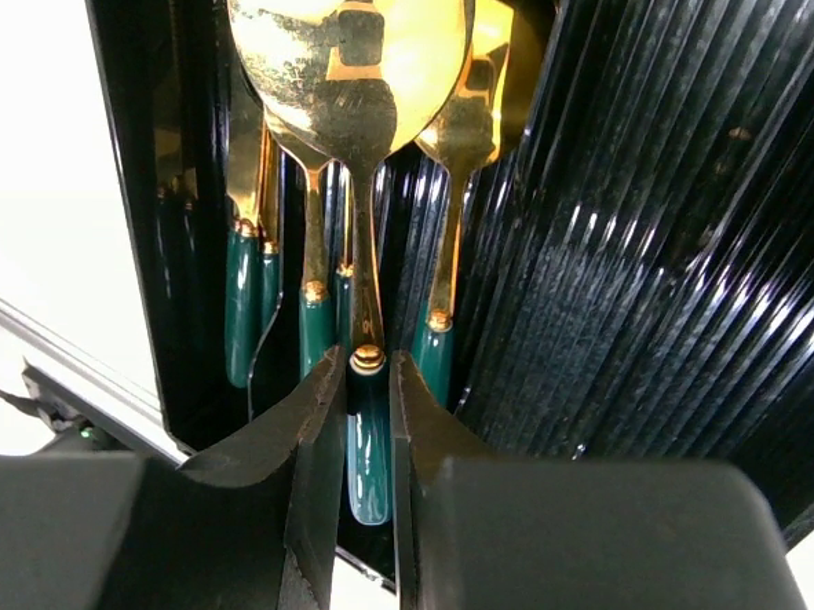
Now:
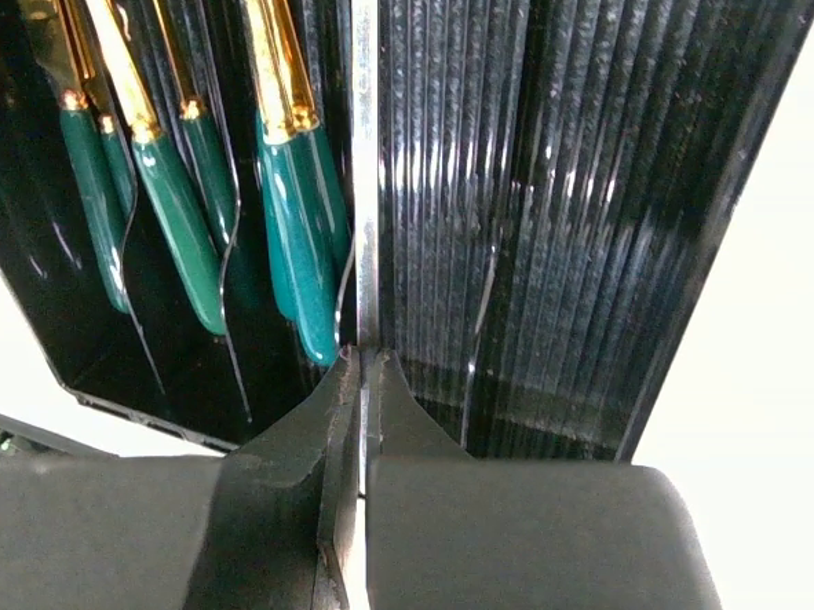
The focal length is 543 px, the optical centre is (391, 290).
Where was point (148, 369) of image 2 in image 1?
hidden
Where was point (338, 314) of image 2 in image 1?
hidden
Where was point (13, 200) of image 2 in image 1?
[173, 287]
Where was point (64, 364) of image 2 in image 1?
[174, 417]
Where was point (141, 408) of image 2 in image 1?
hidden
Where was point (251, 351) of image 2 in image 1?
hidden
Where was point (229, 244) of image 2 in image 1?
hidden
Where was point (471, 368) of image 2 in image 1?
hidden
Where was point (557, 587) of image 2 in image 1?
on the gripper
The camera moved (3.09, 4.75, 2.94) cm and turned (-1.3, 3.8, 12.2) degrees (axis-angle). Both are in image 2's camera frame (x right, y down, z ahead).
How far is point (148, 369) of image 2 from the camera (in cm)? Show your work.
Same point in image 1: hidden, so can't triangulate
Depth by eye ~ 23.6 cm
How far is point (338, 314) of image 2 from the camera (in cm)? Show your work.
Same point in image 1: hidden, so can't triangulate
Depth by eye ~ 17.9 cm
